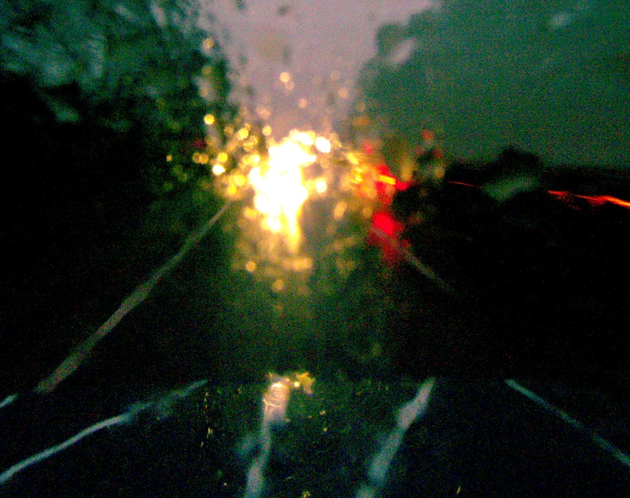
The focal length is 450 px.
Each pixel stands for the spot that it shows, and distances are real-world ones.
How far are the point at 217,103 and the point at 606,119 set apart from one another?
148ft

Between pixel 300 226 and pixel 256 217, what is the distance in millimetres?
1835

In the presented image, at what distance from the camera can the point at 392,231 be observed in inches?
383

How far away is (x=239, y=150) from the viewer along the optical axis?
61.9 m

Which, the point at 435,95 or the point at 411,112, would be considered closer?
the point at 435,95

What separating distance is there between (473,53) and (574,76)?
2197 mm

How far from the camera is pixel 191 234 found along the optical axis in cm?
953

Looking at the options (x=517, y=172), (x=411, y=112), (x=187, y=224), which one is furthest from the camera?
(x=187, y=224)

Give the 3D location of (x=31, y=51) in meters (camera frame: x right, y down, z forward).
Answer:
(-10.49, -7.09, 14.70)

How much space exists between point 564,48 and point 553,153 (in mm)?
909

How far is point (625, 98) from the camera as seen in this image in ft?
10.7

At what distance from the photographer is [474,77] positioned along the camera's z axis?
5.51 metres

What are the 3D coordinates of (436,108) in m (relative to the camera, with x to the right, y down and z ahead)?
(1.92, -2.23, 7.02)

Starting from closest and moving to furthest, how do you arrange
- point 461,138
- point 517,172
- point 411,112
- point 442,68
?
point 517,172, point 461,138, point 442,68, point 411,112

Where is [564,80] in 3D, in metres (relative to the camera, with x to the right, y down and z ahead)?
(2.16, -1.45, 3.84)

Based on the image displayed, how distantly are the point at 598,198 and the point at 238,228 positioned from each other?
7311 millimetres

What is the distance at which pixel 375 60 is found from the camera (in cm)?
1104

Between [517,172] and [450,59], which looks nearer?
[517,172]

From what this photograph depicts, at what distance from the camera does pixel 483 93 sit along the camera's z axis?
5307 mm

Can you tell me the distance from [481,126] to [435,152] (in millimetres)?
1641

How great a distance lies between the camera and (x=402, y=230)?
9.36 m

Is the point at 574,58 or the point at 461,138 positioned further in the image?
the point at 461,138

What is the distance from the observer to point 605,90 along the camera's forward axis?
340 cm
